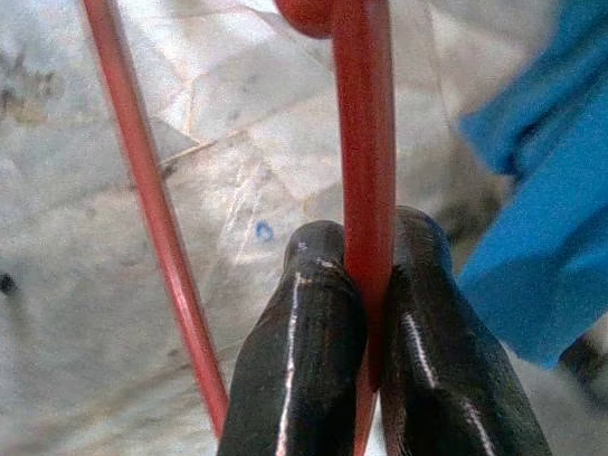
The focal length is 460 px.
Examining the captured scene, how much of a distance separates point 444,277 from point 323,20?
0.043m

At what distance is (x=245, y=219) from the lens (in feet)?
2.344

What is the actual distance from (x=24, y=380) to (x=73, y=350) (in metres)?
0.089

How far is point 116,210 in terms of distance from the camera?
74.5cm

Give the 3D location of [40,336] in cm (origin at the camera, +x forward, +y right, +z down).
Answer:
(73.2, -41.4, 17.2)

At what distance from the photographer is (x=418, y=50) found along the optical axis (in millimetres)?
719

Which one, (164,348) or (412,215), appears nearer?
(412,215)

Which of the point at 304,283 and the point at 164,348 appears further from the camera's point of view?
the point at 164,348

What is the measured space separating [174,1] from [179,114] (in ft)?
0.684

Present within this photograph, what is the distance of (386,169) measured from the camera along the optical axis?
0.217 ft

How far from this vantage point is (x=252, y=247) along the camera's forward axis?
0.708 m

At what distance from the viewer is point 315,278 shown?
6.8 centimetres

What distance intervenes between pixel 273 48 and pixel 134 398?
59.7 cm

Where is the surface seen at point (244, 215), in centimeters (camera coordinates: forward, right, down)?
(71.5, -9.3, -2.0)

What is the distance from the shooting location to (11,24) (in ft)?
2.689

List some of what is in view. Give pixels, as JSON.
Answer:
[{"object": "red hanger", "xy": [361, 131]}]

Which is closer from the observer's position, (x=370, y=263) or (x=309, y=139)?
(x=370, y=263)

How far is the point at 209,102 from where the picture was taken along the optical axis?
29.46 inches
